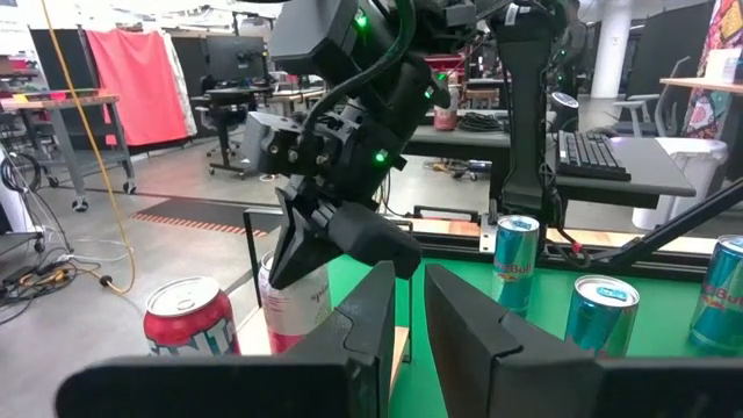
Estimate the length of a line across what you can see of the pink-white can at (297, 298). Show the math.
Actual span: about 6.9 cm
Edge pixels: (261, 304), (330, 294)
Apparent span = sqrt((330 - 261)^2 + (304 - 294)^2) = 70 px
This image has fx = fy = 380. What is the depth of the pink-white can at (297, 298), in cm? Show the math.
Distance = focal length * actual span / apparent span = 380 * 6.9 / 70 = 37.5 cm
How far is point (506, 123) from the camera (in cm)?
107.6
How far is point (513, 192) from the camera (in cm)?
60.4
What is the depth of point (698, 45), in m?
3.47
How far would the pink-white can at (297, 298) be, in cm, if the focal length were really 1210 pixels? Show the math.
Distance = focal length * actual span / apparent span = 1210 * 6.9 / 70 = 119.3 cm
